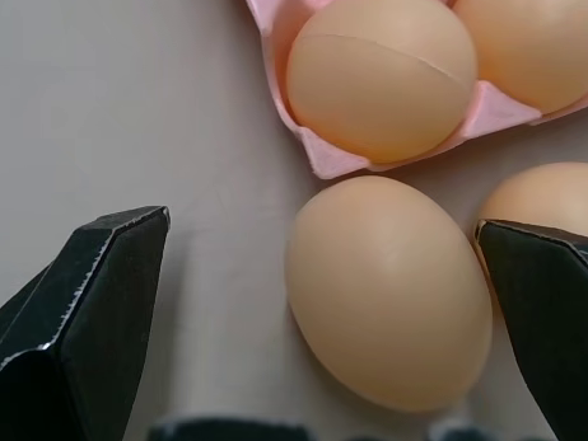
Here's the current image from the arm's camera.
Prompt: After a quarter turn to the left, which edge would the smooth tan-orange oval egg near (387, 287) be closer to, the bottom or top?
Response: top

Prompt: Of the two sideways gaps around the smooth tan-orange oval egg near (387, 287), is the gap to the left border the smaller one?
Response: no

